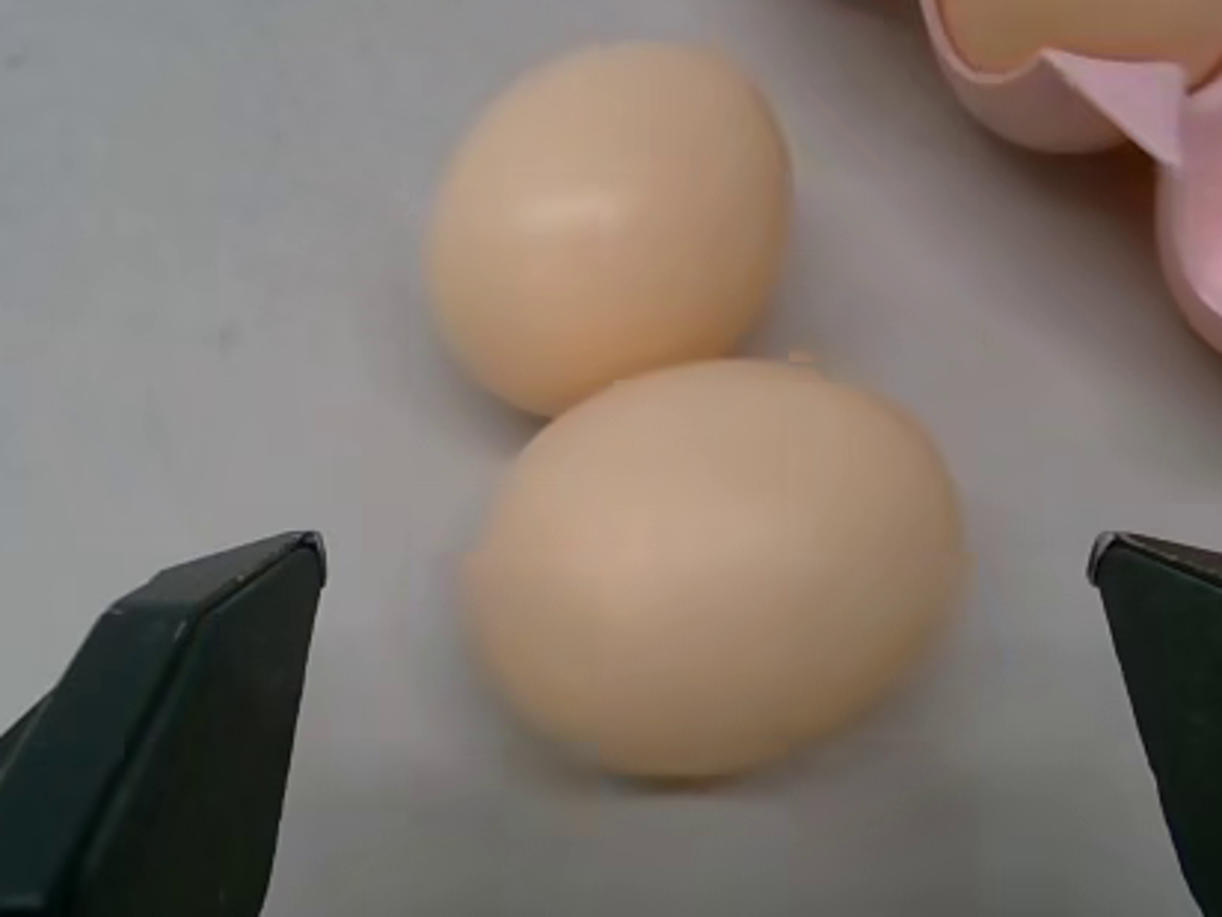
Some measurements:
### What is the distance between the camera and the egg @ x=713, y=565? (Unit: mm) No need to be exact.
96 millimetres

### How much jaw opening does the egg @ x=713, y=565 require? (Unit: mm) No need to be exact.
45 millimetres

